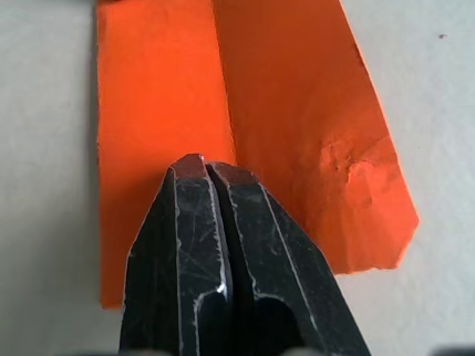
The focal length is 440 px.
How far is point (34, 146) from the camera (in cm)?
11.6
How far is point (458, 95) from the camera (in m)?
0.13
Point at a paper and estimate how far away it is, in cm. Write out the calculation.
Pixel: (229, 61)
Endpoints: (100, 118), (368, 80)
Apparent span = sqrt((368 - 100)^2 + (118 - 80)^2) = 271 px
True span: about 7.4 cm
Depth = focal length * true span / apparent span = 440 * 7.4 / 271 = 12.0 cm
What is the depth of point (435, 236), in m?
0.11
